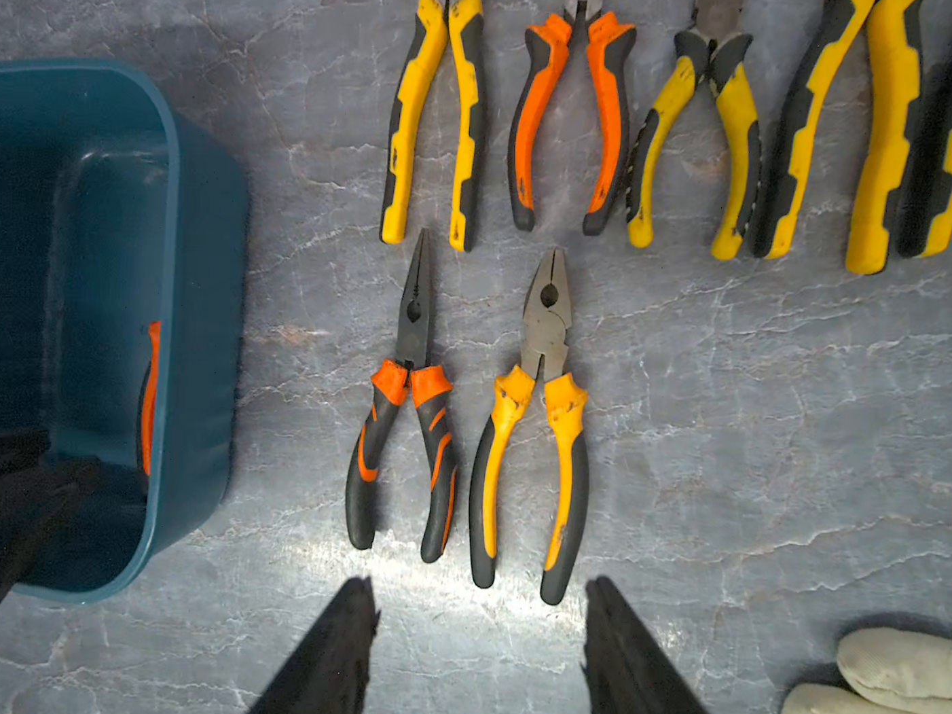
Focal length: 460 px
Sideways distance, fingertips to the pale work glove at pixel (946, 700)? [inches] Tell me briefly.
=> Probably 8.1 in right.
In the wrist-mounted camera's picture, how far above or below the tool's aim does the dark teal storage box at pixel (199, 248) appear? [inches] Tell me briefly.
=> Moving 1.1 in up aligns it.
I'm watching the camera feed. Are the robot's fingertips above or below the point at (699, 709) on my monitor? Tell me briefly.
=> The robot's fingertips appear above the point at (699, 709) in the camera image.
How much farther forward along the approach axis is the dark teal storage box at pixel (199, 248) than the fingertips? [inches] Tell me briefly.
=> The dark teal storage box at pixel (199, 248): 6.4 in.
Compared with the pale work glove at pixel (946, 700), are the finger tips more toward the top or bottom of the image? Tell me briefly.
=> The finger tips are closer to the top edge than the pale work glove at pixel (946, 700).
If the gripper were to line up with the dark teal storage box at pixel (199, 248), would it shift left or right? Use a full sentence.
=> It's left for the dark teal storage box at pixel (199, 248).
